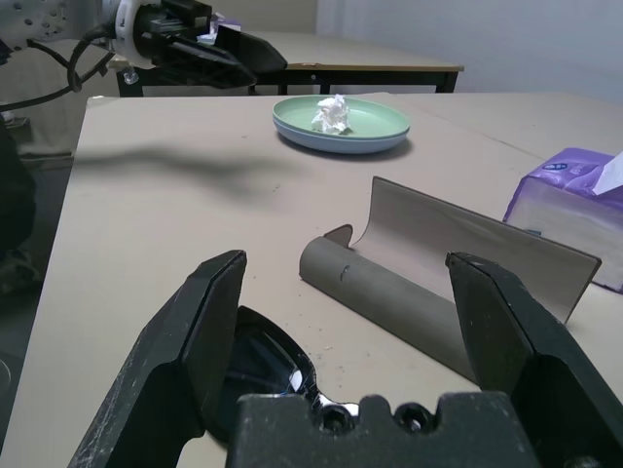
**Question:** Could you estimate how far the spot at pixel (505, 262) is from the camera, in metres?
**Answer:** Approximately 0.250 m.

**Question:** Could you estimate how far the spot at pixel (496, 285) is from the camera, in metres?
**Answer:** Approximately 0.097 m.

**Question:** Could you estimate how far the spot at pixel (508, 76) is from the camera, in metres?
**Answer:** Approximately 1.546 m.

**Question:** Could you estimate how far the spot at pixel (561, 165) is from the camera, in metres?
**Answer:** Approximately 0.303 m.

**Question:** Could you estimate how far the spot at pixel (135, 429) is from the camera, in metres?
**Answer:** Approximately 0.066 m.

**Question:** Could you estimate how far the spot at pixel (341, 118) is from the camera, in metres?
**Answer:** Approximately 0.505 m.

